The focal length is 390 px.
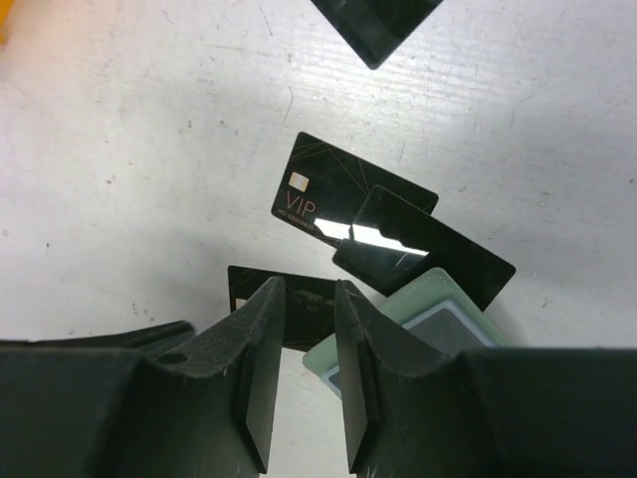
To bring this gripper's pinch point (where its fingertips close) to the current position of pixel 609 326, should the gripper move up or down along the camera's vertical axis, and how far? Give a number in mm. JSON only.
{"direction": "down", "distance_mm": 24}

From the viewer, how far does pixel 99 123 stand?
0.888ft

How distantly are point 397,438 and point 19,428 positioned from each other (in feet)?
0.15

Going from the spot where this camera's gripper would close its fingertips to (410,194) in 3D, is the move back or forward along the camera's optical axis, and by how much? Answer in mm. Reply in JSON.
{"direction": "forward", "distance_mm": 58}

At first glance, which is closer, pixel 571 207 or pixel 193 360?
pixel 193 360

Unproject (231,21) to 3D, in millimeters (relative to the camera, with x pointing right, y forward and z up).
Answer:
(-48, 217, 121)

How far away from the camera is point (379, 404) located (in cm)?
5.8

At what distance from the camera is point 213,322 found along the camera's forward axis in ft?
0.92

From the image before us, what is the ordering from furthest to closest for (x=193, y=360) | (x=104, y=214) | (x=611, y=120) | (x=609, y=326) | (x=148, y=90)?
(x=104, y=214) > (x=148, y=90) > (x=609, y=326) > (x=611, y=120) > (x=193, y=360)

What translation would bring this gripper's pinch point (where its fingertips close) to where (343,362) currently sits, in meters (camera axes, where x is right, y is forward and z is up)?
(0.011, -0.040, -0.016)

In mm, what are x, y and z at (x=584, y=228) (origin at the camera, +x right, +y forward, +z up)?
(126, 182, 4)

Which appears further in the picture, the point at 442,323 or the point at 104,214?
the point at 104,214

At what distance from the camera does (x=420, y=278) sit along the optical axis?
199mm

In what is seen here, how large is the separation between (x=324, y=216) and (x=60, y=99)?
214 millimetres

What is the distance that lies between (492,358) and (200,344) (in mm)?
65

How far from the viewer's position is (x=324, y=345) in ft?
0.75

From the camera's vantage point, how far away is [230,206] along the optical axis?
0.819ft

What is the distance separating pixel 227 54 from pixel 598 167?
0.20 metres

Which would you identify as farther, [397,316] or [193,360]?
[397,316]

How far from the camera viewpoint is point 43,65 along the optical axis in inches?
10.82

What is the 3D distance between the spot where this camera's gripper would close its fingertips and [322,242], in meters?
0.09

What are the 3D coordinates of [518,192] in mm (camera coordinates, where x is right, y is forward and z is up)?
(98, 188, 22)

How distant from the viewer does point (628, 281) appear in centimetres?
18.1

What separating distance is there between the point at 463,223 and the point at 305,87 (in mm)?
111

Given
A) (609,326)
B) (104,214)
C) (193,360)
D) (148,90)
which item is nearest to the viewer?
(193,360)

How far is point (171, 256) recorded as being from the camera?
10.96 inches

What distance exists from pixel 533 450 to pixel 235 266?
242mm
